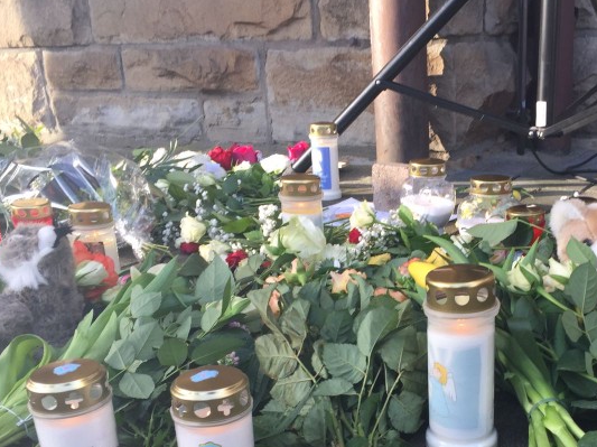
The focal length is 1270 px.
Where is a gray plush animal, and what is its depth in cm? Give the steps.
Position in the image: (30, 290)
Edge pixels: (0, 352), (58, 227)
Apparent size = √((58 − 0)² + (352 − 227)²) = 138 px
True size ≈ 16.3 cm
Distance = focal length × true size ÷ apparent size = 1270 × 16.3 ÷ 138 = 150.0 cm
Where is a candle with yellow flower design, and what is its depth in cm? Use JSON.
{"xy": [462, 363], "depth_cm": 130.9}
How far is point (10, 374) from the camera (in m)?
1.423
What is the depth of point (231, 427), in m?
1.209
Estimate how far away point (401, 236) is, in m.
1.671
